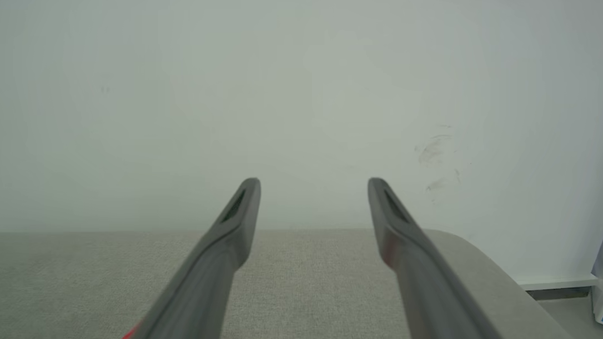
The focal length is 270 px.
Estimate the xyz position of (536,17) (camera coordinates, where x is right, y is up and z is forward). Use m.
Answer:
(0.497, 0.323, 0.532)

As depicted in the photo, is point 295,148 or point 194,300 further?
point 295,148

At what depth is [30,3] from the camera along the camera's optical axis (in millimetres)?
541

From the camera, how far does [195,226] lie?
679 millimetres

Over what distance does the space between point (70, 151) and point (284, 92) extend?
20.50 inches

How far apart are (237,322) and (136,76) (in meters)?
0.547

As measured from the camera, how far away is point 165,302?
0.063 m

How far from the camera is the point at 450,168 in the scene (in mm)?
630

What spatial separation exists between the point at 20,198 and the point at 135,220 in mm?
302

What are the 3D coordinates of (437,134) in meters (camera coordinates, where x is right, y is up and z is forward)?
(0.313, 0.081, 0.607)

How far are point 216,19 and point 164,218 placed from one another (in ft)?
1.567

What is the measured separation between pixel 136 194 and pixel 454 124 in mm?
768

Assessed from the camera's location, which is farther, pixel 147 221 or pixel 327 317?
pixel 147 221

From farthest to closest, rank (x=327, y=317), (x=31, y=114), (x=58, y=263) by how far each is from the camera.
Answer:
(x=31, y=114) > (x=58, y=263) > (x=327, y=317)

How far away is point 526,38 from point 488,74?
10.4cm

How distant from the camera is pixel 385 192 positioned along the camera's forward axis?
96 mm

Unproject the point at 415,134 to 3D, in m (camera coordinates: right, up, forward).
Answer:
(0.260, 0.080, 0.608)

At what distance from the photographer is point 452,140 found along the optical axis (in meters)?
0.611

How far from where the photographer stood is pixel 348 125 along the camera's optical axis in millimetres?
604

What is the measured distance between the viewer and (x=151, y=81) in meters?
0.585

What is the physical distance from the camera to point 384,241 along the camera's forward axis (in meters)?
0.085

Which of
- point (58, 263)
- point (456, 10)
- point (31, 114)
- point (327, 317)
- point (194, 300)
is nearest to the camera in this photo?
point (194, 300)

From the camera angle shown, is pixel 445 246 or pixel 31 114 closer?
pixel 445 246
